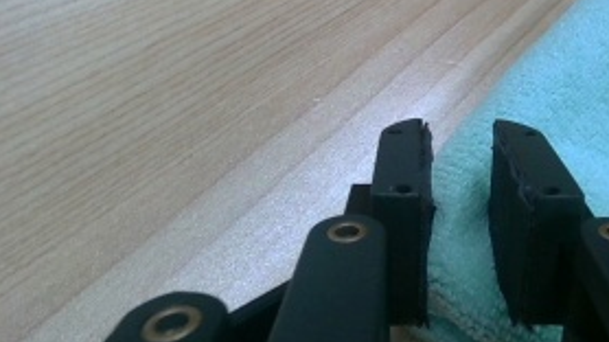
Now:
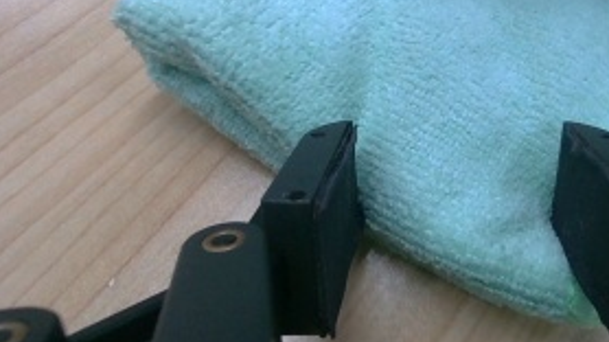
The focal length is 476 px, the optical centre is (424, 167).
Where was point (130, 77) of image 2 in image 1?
hidden
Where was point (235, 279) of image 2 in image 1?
on the gripper
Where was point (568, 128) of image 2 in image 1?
on the gripper
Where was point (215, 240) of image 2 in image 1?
on the gripper
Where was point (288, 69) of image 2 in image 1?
hidden
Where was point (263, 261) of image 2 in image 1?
on the gripper
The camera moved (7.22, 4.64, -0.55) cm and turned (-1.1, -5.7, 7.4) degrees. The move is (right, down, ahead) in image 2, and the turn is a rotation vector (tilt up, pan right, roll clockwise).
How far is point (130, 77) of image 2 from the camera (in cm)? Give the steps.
Match in image 1: hidden, so can't triangulate
Depth ~ 12.4 cm
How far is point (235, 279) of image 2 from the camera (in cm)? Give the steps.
Match in image 1: it moves with the camera, so can't triangulate
Depth ~ 6.3 cm
